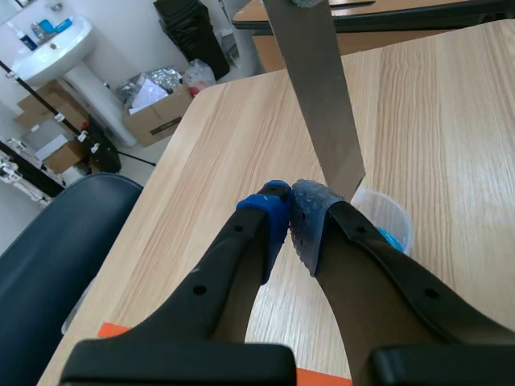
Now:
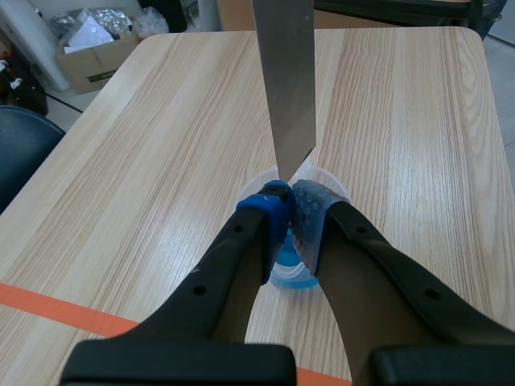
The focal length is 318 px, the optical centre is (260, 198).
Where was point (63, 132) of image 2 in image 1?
[141, 187]
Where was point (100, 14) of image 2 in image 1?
[154, 75]
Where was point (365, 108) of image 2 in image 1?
[413, 121]
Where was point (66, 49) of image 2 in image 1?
[130, 111]
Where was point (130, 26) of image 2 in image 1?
[181, 80]
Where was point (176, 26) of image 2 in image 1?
[220, 70]
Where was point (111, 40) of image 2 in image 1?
[166, 95]
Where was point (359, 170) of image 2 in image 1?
[416, 183]
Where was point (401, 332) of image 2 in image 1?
on the gripper
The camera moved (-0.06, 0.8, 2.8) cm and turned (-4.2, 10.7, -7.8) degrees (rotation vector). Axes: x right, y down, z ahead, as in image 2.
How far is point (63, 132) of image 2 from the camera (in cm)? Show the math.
In image 1: (141, 187)
Lens distortion: small
Without the rotation = (141, 187) rotated by (4.2, -10.7, 7.8) degrees = (71, 139)
Disparity in x = 71 - 63 = 8 px, too small to triangulate
Depth by eye ~ 50.5 cm
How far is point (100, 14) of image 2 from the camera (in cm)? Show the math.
In image 1: (154, 75)
Lens distortion: small
Without the rotation = (154, 75) rotated by (4.2, -10.7, 7.8) degrees = (100, 16)
Disparity in y = 16 - 14 = 2 px, too small to triangulate
Depth by eye ~ 186.2 cm
